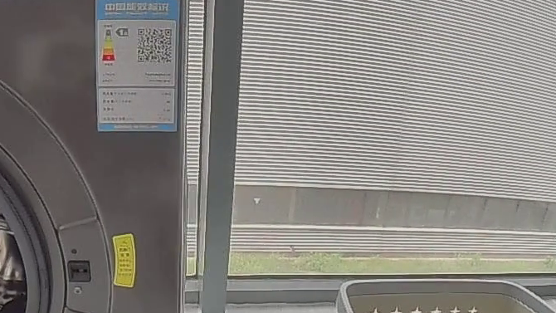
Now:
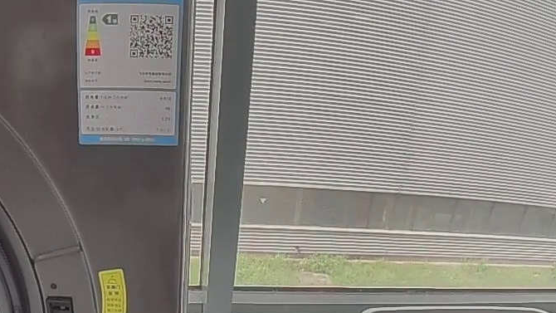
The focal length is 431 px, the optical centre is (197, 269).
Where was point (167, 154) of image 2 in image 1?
[168, 138]
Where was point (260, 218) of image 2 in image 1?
[254, 218]
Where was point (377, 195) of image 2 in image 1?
[361, 186]
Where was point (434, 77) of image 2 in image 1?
[412, 73]
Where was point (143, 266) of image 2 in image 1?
[147, 239]
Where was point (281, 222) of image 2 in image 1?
[276, 221]
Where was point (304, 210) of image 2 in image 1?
[293, 201]
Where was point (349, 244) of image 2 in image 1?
[336, 233]
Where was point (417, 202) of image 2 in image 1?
[400, 191]
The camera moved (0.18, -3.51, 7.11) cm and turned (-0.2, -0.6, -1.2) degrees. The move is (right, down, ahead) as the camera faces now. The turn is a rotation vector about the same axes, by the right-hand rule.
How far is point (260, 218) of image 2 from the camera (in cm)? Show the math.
Match in image 1: (254, 218)
Lens distortion: small
Without the rotation = (254, 218) rotated by (0.2, 0.6, 1.2) degrees = (260, 218)
Disparity in x = 260 - 260 = 0 px, too small to triangulate
Depth ≈ 117.3 cm
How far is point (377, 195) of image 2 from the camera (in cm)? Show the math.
Match in image 1: (361, 186)
Lens distortion: too large to triangulate
Depth ≈ 116.0 cm
